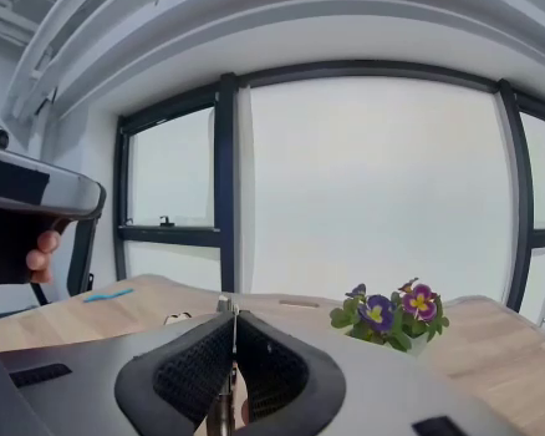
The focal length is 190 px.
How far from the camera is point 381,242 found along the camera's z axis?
2.786 ft

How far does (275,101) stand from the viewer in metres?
0.923

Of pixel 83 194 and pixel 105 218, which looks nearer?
pixel 83 194

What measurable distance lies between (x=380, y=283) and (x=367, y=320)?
2.420 ft

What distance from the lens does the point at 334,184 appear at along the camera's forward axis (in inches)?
34.96

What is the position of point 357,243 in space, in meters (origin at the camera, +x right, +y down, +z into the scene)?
(0.404, 0.118, 0.873)

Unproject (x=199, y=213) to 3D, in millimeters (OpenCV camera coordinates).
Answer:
(-409, -26, 1004)

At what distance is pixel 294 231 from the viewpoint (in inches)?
36.81

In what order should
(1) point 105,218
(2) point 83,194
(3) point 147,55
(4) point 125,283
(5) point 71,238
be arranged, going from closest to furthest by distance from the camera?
(2) point 83,194, (4) point 125,283, (3) point 147,55, (5) point 71,238, (1) point 105,218

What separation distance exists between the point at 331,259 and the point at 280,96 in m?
0.877

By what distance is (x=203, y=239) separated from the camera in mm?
950

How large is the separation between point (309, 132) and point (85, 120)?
143.7 cm

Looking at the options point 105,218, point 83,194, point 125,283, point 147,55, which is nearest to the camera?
point 83,194

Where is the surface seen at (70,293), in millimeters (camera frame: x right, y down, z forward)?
(-949, 373, 542)

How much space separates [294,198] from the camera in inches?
36.61

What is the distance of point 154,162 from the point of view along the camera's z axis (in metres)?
1.040

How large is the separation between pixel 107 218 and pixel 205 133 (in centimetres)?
88.9

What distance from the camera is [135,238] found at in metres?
1.043

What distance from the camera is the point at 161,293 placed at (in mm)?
537

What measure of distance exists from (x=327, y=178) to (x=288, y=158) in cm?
21.7

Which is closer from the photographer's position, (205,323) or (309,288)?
(205,323)

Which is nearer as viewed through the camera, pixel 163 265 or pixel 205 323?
pixel 205 323

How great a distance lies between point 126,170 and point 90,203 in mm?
1390
